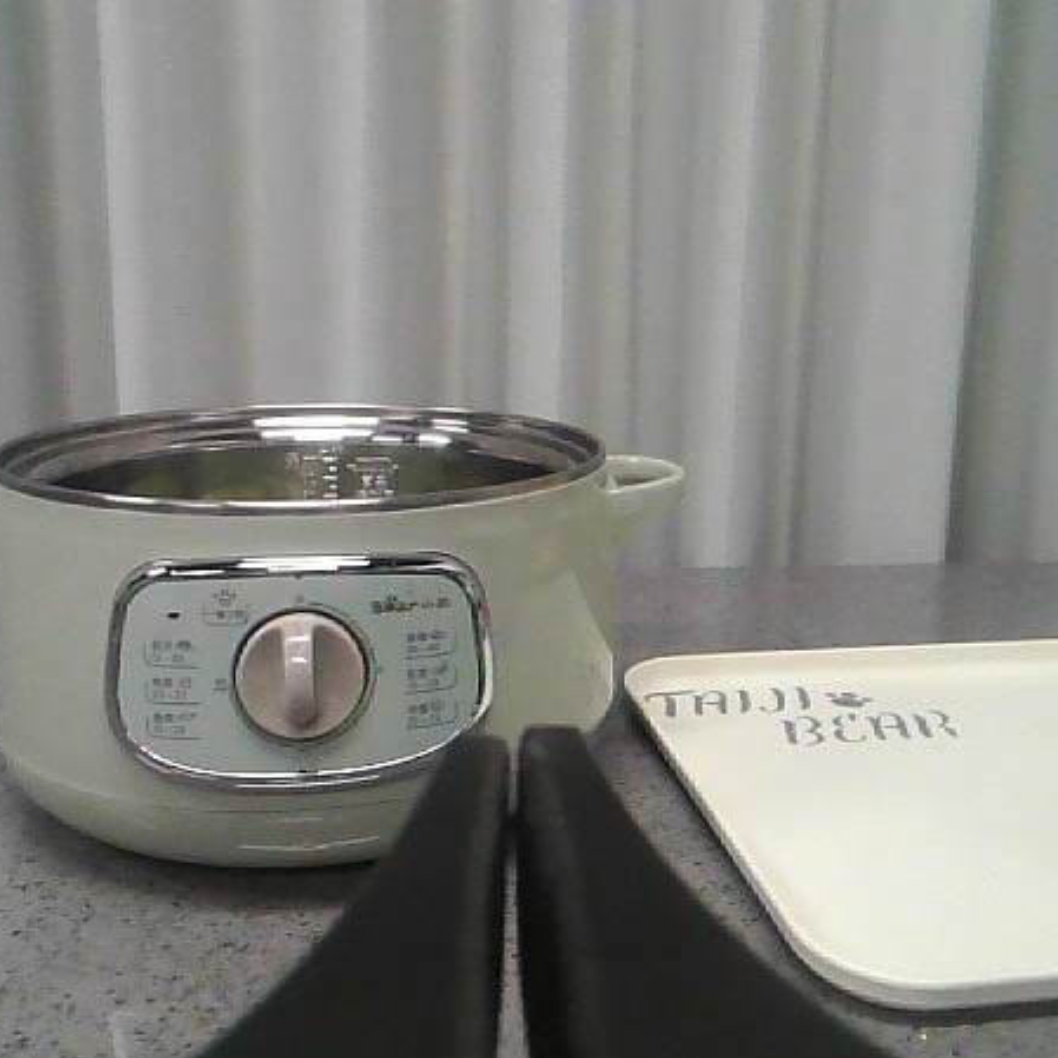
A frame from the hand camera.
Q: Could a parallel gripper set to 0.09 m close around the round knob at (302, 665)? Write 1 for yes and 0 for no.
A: 1
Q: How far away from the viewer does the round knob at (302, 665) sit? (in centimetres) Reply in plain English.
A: In camera coordinates, the round knob at (302, 665) has a depth of 34.2 cm.
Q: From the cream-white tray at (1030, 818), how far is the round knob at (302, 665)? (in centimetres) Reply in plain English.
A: The direct distance between the cream-white tray at (1030, 818) and the round knob at (302, 665) works out to 28.1 cm.
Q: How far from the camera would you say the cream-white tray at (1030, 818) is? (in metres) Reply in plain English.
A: The camera sees the cream-white tray at (1030, 818) at a depth of 0.437 m.
